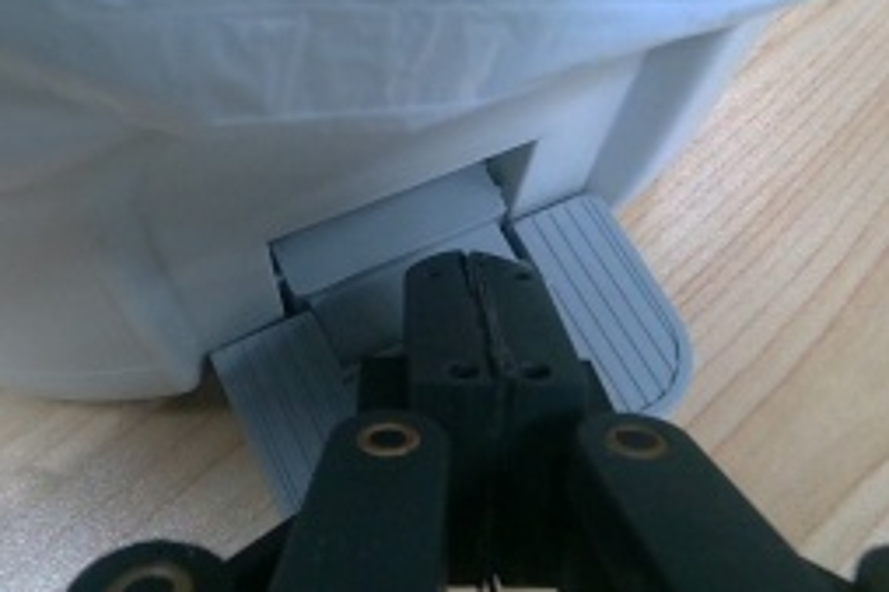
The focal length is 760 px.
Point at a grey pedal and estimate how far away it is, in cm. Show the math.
Position in the image: (621, 320)
Edge pixels: (556, 207), (670, 408)
Span in the image = √((670 - 556)² + (408 - 207)²) = 231 px
True span ≈ 3.2 cm
Depth = focal length × true span / span in the image = 760 × 3.2 / 231 = 10.5 cm
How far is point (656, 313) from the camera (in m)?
0.101
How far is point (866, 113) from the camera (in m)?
0.155
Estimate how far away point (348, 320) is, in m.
0.096
